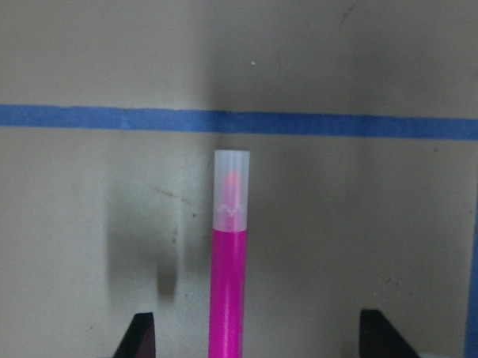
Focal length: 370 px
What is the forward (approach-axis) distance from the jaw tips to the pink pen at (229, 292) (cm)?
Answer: 1.0 cm.
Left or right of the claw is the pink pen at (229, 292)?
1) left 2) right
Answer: 1
